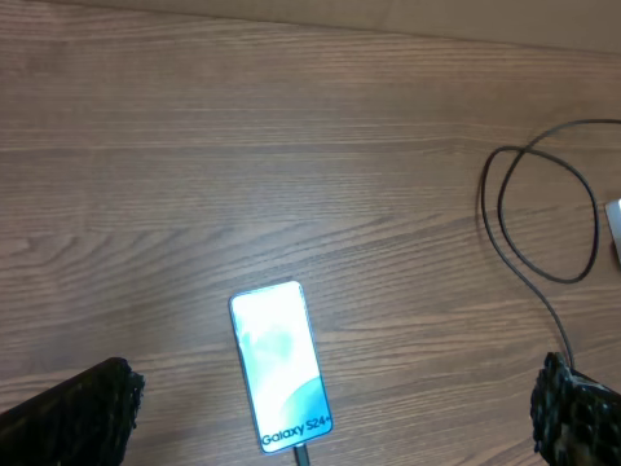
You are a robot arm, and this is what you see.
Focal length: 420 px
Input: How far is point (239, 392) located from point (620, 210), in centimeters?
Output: 57 centimetres
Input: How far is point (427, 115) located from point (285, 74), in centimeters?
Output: 19 centimetres
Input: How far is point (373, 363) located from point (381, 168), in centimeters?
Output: 23 centimetres
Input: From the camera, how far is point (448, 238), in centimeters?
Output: 52 centimetres
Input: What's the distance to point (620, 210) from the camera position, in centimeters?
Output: 57 centimetres
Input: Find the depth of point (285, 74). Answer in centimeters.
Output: 51 centimetres
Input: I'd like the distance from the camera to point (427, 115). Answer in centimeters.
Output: 55 centimetres
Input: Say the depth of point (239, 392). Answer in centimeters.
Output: 42 centimetres
